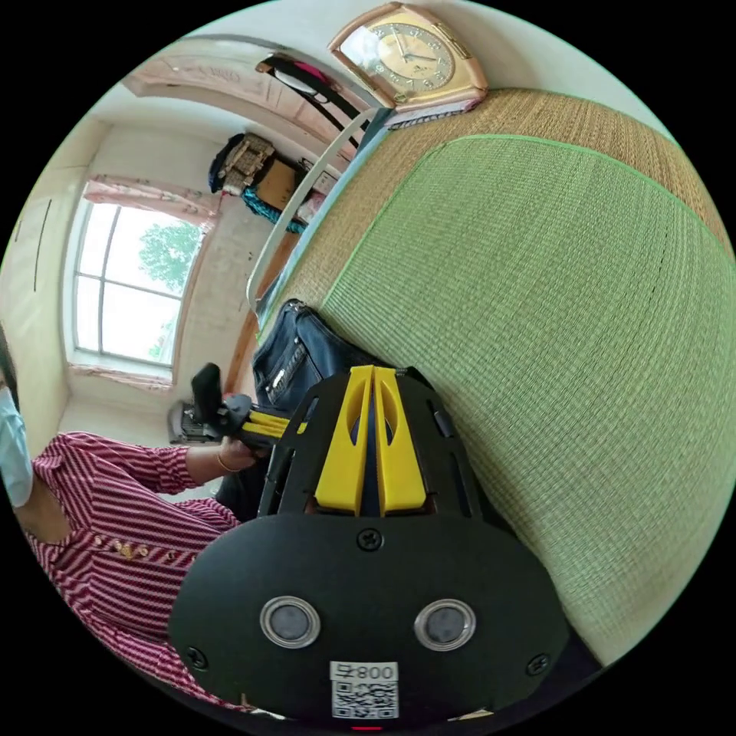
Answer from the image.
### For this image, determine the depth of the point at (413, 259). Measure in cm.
~36.8 cm

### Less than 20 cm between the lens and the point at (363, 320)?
no

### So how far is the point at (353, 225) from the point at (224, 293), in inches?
~139.1 in

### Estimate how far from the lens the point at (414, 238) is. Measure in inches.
~14.8 in

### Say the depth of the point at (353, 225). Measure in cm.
~53.0 cm

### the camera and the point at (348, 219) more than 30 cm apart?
yes

